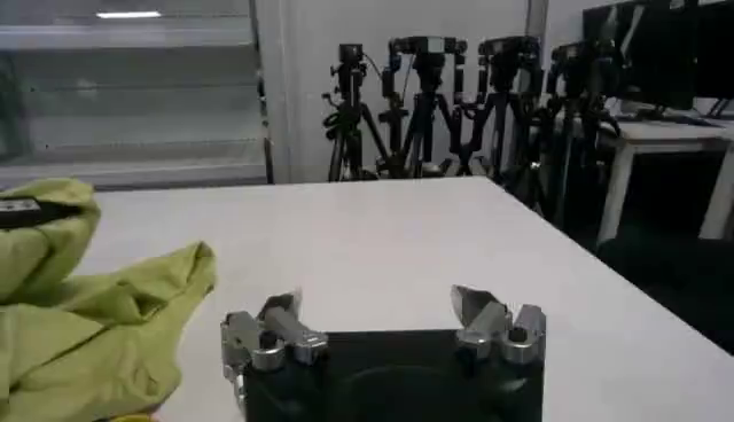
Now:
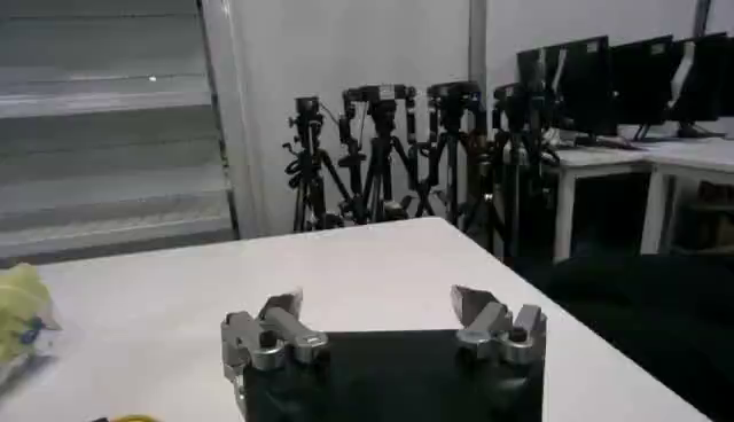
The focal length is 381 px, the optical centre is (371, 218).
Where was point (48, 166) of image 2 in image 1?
[94, 103]
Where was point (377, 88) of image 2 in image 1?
[426, 40]
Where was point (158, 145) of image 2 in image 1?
[199, 87]
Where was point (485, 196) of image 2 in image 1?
[532, 165]
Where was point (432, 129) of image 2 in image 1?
[481, 89]
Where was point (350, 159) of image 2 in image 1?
[391, 115]
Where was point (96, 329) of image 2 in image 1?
[127, 258]
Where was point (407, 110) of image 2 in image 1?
[456, 66]
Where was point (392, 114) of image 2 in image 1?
[440, 69]
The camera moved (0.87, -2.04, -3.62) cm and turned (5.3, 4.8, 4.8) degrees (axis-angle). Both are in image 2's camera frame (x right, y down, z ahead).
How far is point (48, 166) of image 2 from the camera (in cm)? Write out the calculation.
In image 1: (94, 103)
Lens distortion: small
Without the rotation = (94, 103) rotated by (-5.3, -4.8, -4.8) degrees = (41, 160)
Shift in x = 41 - 48 = -7 px, too small to triangulate
Estimated depth ≈ 133.6 cm
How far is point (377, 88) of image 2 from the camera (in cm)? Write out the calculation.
In image 1: (426, 40)
Lens distortion: small
Without the rotation = (426, 40) rotated by (-5.3, -4.8, -4.8) degrees = (379, 80)
Shift in y = 80 - 88 = -8 px, too small to triangulate
Estimated depth ≈ 131.3 cm
